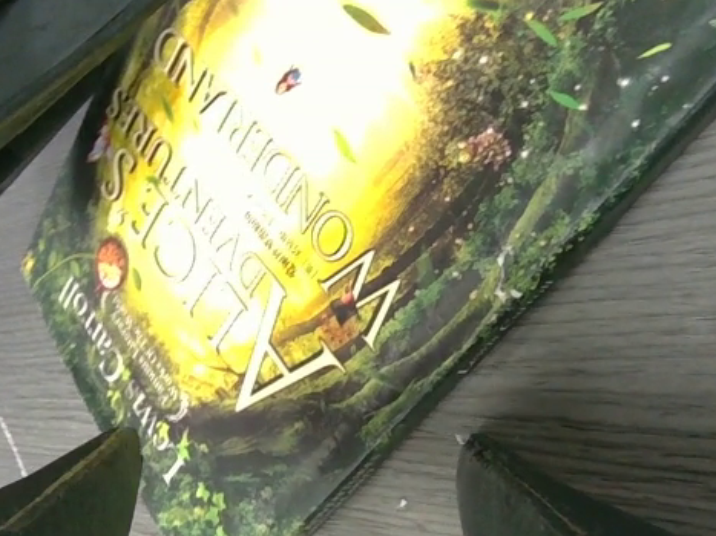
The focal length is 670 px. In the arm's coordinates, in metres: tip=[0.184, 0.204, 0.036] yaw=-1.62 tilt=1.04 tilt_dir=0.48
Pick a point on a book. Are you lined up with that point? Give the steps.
Book: at (358, 160)
Where the gripper would land if lowered straight down: (338, 438)
Offset right in the image ≈ 0.008 m
Offset up in the image ≈ 0.065 m
Image right, in the arm's axes = (cos(yaw), sin(yaw)) = (cos(-1.62), sin(-1.62)) = (-0.049, -0.999)
Image up, in the arm's axes = (-sin(yaw), cos(yaw)) = (0.999, -0.049)
Move = offset right · image right + offset up · image up = 0.008 · (-0.049, -0.999) + 0.065 · (0.999, -0.049) = (0.065, -0.011) m
Goal = tip + move = (0.184, 0.204) + (0.065, -0.011) = (0.249, 0.193) m
Distance to move = √(0.065² + (-0.011)²) = 0.066 m
Lined up (within 0.02 m)? 0.066 ≥ 0.02, so no
